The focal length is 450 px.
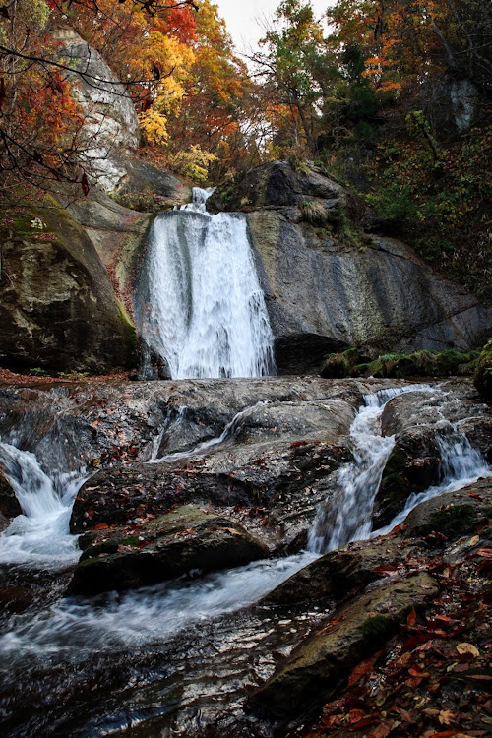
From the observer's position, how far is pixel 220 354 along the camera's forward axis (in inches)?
487

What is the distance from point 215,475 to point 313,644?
340 centimetres

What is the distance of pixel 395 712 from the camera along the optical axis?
1750 millimetres

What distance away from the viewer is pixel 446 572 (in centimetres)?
276

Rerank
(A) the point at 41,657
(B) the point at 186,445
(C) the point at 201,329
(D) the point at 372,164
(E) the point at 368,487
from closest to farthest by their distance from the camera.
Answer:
(A) the point at 41,657
(E) the point at 368,487
(B) the point at 186,445
(C) the point at 201,329
(D) the point at 372,164

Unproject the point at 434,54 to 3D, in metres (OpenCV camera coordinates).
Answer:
(7.06, -11.78, 16.80)

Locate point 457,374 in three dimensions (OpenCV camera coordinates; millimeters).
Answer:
(4933, 126, 10477)

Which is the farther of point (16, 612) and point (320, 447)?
point (320, 447)

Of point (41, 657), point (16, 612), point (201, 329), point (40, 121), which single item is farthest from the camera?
point (201, 329)

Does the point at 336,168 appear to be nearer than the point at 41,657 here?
No

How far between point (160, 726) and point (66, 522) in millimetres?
3774

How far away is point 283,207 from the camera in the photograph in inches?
605

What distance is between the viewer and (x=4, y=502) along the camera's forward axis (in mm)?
5879

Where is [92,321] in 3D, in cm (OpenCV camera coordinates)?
(-361, -113, 1059)

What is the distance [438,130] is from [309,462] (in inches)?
635

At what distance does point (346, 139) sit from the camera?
18.4m

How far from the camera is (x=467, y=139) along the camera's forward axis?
51.4 ft

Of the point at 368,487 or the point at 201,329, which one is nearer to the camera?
the point at 368,487

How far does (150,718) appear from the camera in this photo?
2.38 meters

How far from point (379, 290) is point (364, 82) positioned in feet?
33.0

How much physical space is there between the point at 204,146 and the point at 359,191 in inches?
375

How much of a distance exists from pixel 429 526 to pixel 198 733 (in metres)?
2.20

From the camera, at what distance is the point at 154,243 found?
13852 millimetres
